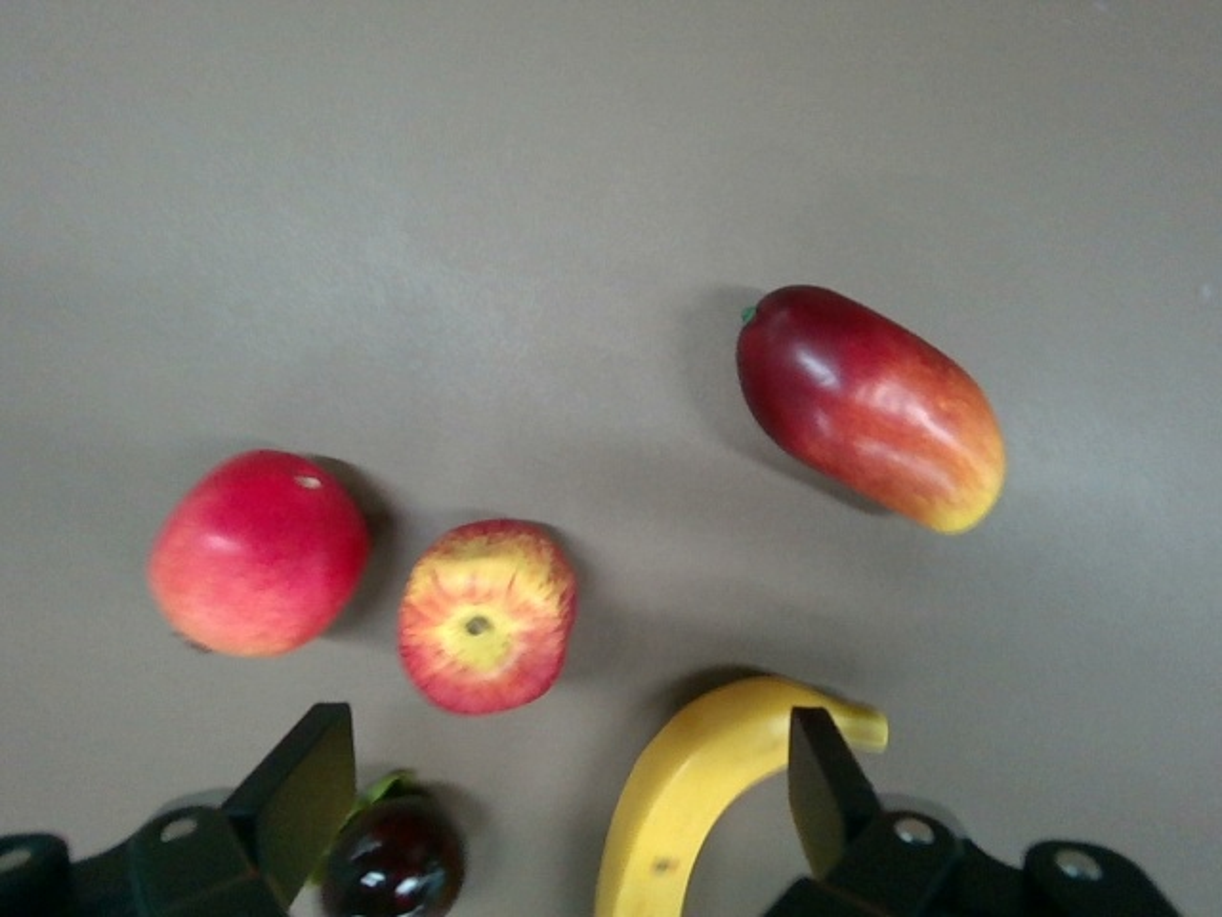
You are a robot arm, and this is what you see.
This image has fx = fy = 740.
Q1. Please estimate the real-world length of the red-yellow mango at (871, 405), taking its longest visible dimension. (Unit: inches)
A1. It's 4.6 in long.

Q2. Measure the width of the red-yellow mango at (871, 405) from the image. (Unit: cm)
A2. About 6.3 cm across.

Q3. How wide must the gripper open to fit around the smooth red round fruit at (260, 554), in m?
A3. 0.078 m

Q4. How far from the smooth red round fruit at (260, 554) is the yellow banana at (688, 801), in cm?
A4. The distance is about 19.2 cm.

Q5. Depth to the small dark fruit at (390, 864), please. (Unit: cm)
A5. Around 29.6 cm.

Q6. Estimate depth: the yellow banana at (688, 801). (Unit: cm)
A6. The depth is 30.1 cm.

